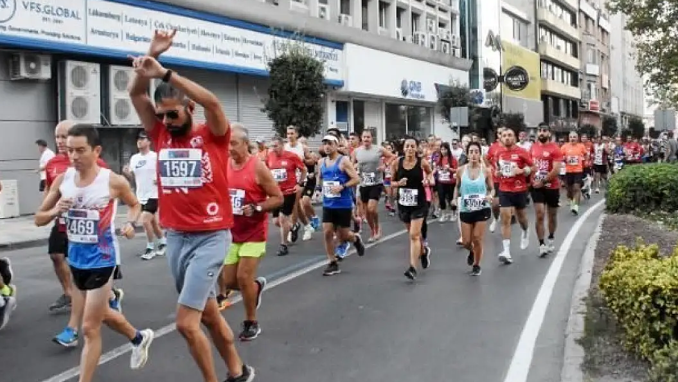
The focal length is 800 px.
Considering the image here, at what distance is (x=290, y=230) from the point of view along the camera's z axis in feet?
45.0

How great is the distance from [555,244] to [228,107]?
14.9m

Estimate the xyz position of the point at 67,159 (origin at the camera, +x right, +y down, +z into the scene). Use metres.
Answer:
(-2.53, -0.29, 7.50)

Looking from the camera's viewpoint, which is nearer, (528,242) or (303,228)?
(528,242)

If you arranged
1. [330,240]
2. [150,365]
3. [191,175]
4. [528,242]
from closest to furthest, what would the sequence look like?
[191,175], [150,365], [330,240], [528,242]

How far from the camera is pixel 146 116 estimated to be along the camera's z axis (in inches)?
191

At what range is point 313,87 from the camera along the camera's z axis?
25.1 meters

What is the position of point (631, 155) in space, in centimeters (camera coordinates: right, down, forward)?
(1162, -142, 3194)

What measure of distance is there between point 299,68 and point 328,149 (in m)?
13.7

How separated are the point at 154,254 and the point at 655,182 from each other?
35.2 feet

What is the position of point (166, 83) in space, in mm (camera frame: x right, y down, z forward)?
(-1001, -620, 4665)

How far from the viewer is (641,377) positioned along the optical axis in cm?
534

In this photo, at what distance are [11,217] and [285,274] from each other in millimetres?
10057

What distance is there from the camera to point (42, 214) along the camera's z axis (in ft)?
18.0

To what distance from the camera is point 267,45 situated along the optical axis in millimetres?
27025

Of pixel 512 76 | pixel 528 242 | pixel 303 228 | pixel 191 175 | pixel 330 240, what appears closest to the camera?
pixel 191 175

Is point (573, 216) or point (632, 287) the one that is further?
point (573, 216)

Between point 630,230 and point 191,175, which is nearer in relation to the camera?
point 191,175

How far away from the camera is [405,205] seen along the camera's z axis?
1036 centimetres

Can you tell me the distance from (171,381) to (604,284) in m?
3.44

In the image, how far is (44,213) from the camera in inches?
217

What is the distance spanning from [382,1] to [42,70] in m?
21.8

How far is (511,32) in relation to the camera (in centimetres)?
6179
